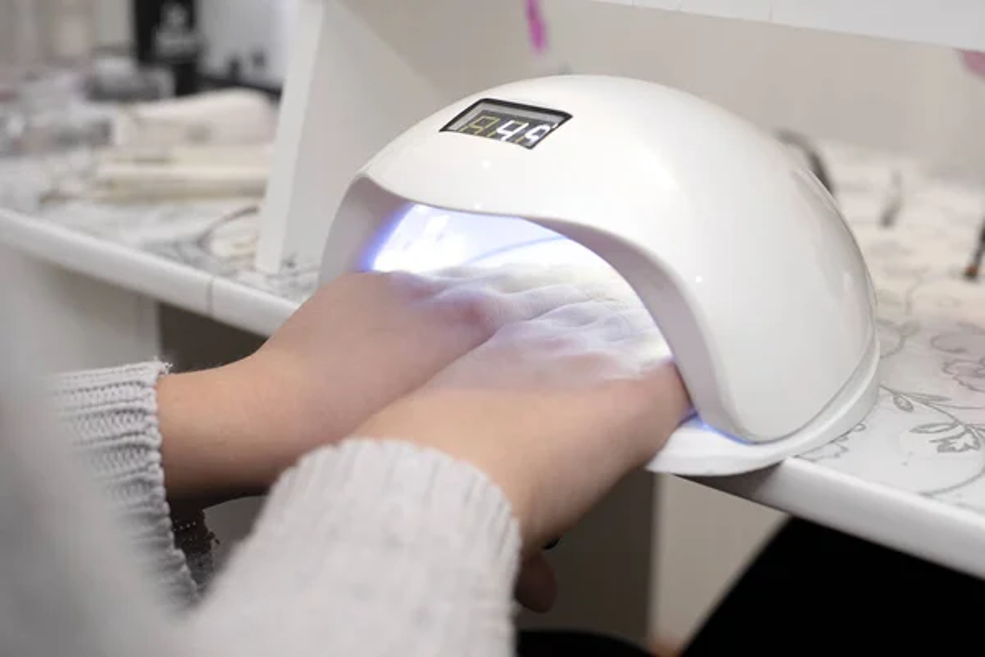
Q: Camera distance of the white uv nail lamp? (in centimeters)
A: 65.8 cm
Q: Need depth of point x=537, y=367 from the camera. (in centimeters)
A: 67.9 cm
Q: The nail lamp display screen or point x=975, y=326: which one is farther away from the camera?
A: point x=975, y=326
